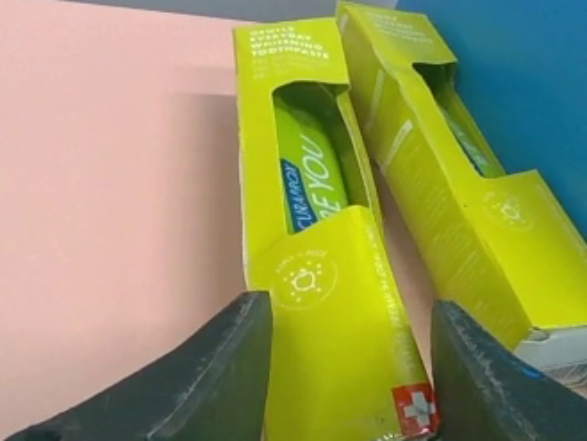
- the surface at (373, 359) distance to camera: 13.3 centimetres
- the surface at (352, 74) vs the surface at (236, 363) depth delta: 15.3 centimetres
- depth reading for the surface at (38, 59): 25.3 centimetres
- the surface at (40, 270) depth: 18.9 centimetres
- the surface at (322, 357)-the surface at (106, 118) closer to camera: the surface at (322, 357)
